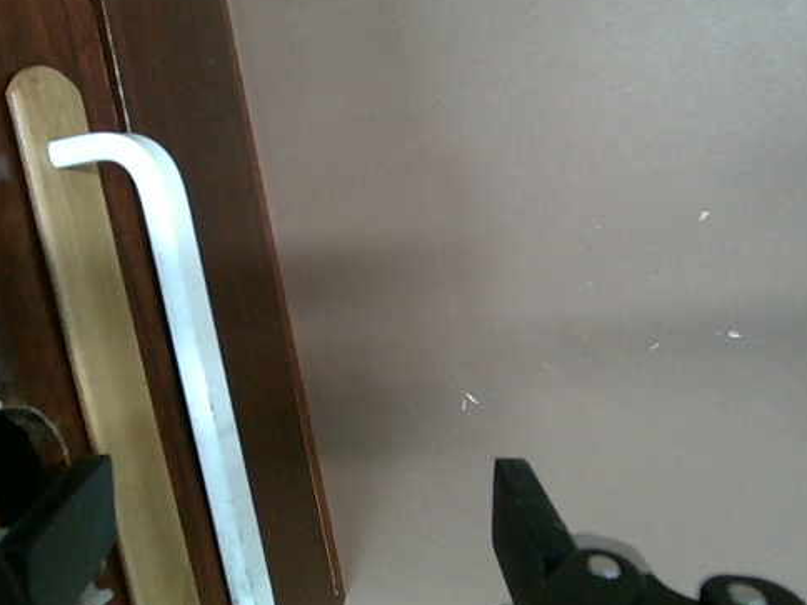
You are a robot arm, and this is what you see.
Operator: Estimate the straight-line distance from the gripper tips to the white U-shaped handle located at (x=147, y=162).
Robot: 9 centimeters
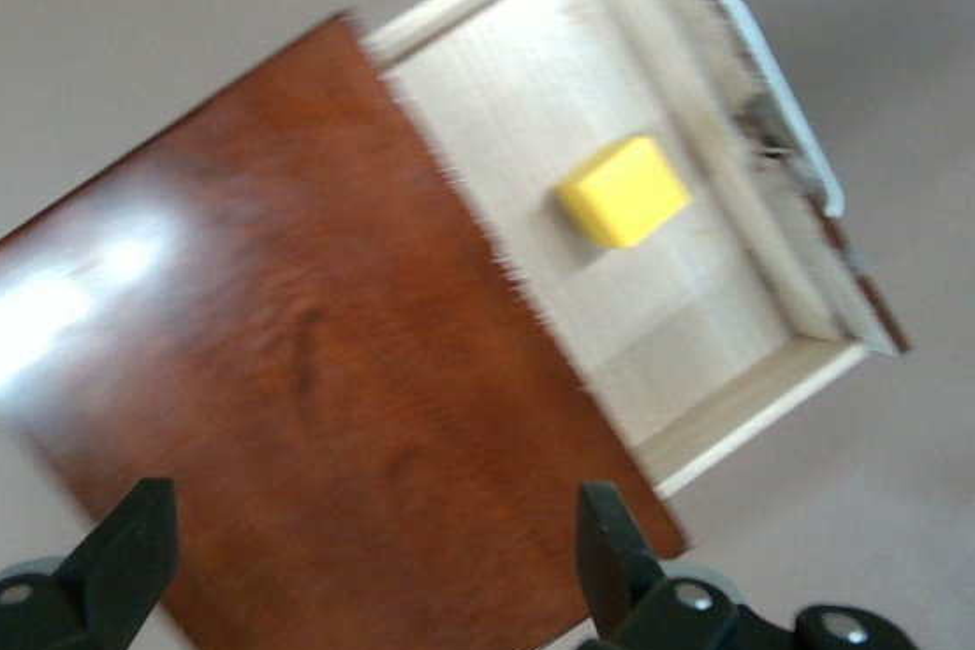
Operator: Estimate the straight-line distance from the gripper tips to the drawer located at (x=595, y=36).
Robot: 38 centimeters
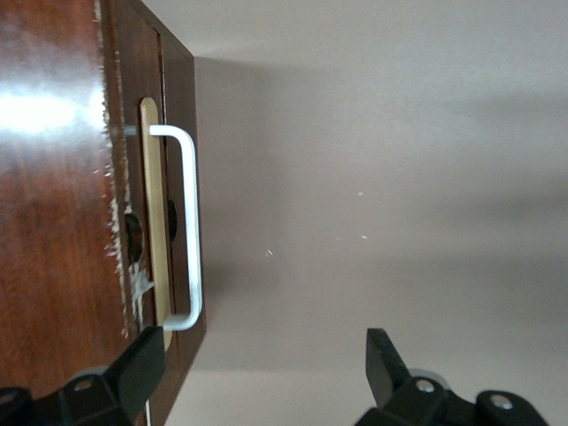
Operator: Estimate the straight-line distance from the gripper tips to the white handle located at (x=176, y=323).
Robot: 15 centimeters
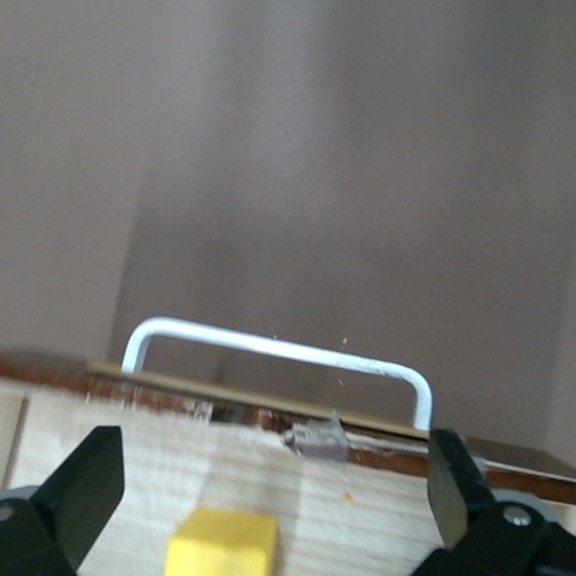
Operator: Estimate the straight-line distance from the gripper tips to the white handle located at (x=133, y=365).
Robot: 17 centimeters
